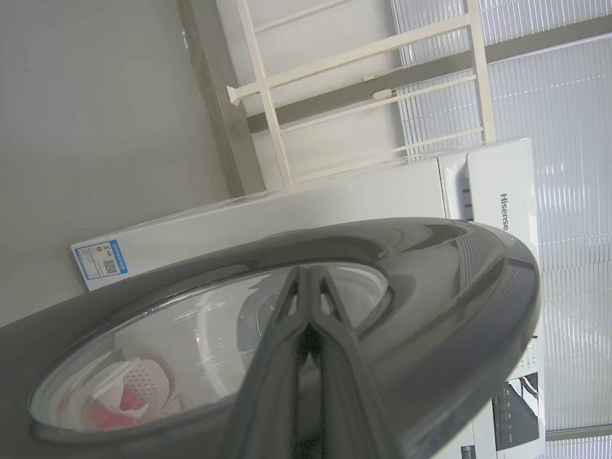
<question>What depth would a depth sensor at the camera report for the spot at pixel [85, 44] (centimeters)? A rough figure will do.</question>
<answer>The camera is 72 cm from the spot at pixel [85, 44].</answer>
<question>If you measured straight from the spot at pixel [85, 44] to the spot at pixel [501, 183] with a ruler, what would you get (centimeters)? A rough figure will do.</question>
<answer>94 cm</answer>
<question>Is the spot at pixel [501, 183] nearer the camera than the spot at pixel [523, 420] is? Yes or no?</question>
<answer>yes</answer>
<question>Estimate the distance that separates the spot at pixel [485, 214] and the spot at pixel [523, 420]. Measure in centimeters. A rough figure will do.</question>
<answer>Around 39 cm.</answer>
